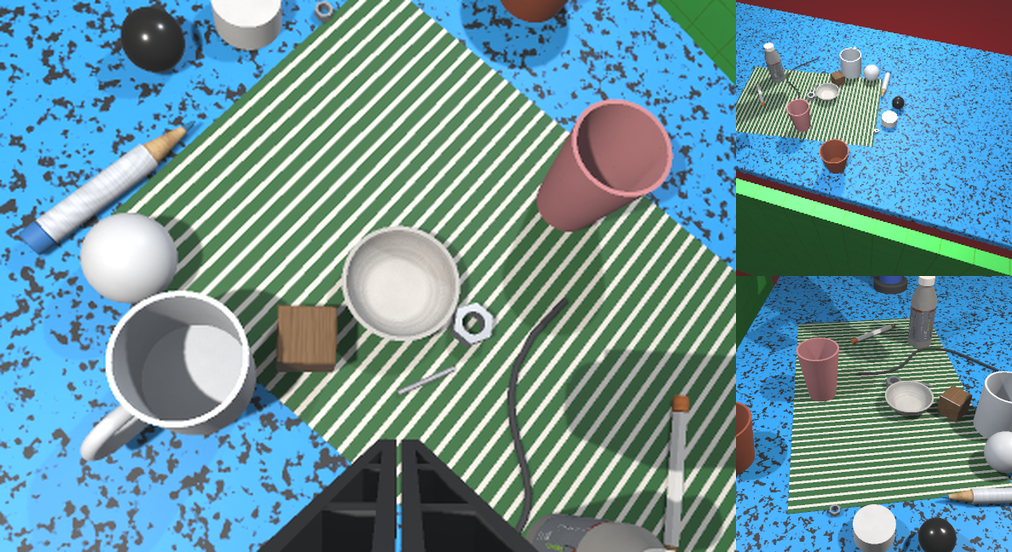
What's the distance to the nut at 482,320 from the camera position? approximately 18.2 in
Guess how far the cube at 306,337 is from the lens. approximately 16.4 in
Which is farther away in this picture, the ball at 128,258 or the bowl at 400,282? the bowl
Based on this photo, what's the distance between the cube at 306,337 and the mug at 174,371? approximately 3.6 in
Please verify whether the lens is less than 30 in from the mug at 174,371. yes
